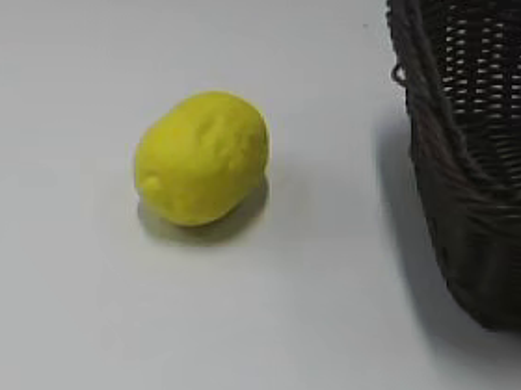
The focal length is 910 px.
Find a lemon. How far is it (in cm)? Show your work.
Pixel: (203, 155)
Edges: (152, 207), (252, 107)
Apparent size = √((252 - 152)² + (207 - 107)²) = 141 px
True size ≈ 7.1 cm
Distance from the camera = focal length × true size / apparent size = 910 × 7.1 / 141 = 45.8 cm
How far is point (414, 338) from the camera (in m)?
0.432
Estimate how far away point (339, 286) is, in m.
0.455
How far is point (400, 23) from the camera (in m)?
0.456
